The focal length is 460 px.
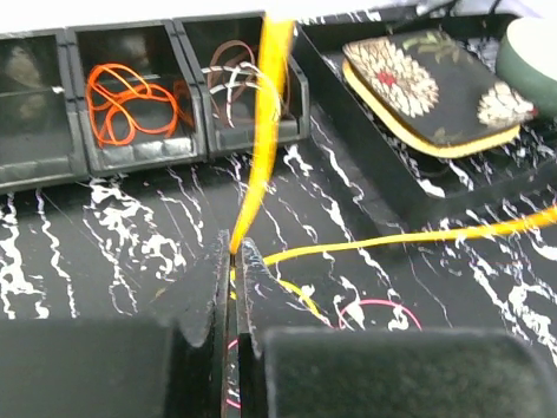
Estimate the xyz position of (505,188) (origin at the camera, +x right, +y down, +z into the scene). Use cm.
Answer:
(24.6, -2.3, 51.8)

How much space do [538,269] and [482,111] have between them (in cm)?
20.3

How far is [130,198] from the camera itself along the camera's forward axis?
18.38 inches

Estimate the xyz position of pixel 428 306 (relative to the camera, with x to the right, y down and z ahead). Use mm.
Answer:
(144, 93, 458)

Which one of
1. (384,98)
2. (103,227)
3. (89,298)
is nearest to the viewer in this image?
(89,298)

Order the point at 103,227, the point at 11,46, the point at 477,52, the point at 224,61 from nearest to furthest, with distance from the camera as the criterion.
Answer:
1. the point at 103,227
2. the point at 11,46
3. the point at 224,61
4. the point at 477,52

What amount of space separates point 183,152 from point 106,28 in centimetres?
17.7

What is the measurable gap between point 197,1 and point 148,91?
0.156 meters

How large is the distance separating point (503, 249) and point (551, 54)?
0.280m

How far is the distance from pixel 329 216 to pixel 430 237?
0.110 meters

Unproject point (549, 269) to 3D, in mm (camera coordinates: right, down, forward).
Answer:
(286, 64, 510)

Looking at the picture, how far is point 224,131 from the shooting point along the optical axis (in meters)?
0.484

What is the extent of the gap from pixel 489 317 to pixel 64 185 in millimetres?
444

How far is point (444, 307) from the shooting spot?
0.460 meters

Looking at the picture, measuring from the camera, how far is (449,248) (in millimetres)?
503

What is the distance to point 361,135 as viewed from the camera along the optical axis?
0.526 m

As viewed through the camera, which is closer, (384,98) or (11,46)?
(11,46)

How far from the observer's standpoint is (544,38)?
2.064 feet

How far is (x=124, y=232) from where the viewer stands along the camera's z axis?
1.455 feet

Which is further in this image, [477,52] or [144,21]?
[477,52]

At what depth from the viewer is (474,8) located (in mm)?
741

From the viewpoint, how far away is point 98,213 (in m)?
0.450

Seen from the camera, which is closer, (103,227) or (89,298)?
(89,298)
